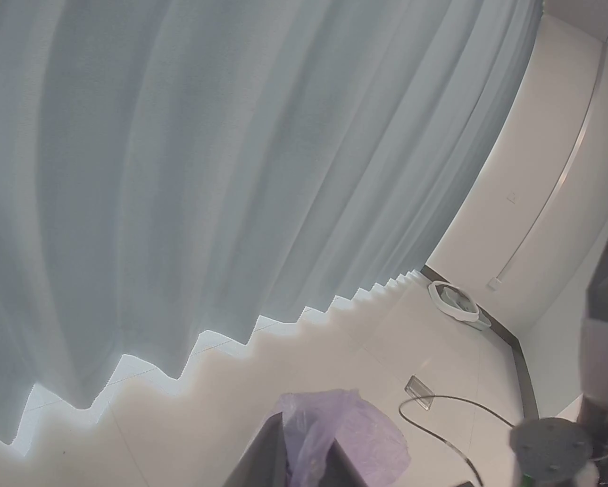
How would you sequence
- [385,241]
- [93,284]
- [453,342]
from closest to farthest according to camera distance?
[93,284] → [385,241] → [453,342]

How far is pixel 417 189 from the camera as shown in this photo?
869mm

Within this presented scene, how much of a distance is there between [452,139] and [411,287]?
40.59 inches

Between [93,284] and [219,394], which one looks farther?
[219,394]

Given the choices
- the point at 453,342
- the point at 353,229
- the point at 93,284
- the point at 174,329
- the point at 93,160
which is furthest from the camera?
the point at 453,342

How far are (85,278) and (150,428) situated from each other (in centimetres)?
34.1

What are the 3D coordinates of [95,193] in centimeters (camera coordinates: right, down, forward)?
(-23.9, -6.9, 23.1)

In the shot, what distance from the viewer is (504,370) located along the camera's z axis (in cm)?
112.5

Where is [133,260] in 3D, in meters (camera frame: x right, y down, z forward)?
(-0.229, 0.016, 0.286)

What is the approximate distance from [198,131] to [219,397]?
0.55 metres

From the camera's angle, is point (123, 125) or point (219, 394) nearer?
point (123, 125)

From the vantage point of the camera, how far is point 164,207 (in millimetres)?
270

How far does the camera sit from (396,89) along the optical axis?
0.48 metres

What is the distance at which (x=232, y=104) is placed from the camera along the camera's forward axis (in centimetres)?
25.2

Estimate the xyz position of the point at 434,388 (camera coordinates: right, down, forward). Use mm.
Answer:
(524, 543, 790)

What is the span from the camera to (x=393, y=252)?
1093 millimetres

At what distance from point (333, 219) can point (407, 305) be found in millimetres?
987

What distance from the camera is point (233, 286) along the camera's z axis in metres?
0.50

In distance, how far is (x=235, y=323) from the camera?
1.809ft

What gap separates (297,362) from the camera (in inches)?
27.58

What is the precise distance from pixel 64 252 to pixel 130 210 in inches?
3.74

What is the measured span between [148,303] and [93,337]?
0.380ft

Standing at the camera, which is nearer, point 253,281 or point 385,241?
point 253,281
